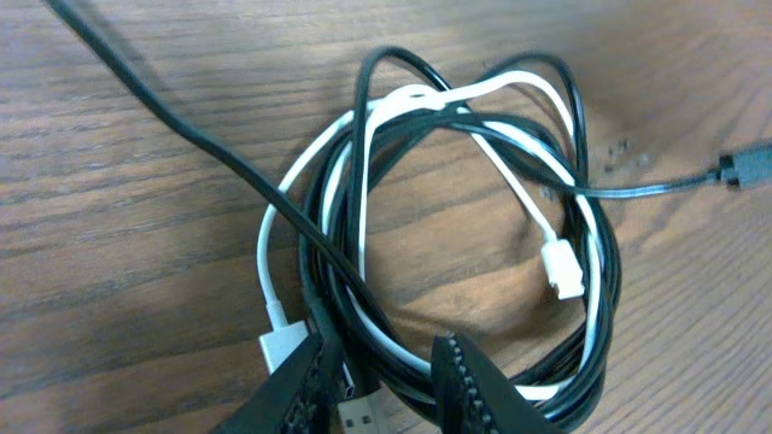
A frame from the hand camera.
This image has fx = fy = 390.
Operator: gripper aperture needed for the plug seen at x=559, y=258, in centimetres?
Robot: 1.2cm
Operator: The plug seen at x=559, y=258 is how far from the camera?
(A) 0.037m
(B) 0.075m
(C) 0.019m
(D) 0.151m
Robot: D
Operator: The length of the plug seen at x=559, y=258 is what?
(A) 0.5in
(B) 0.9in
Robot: B
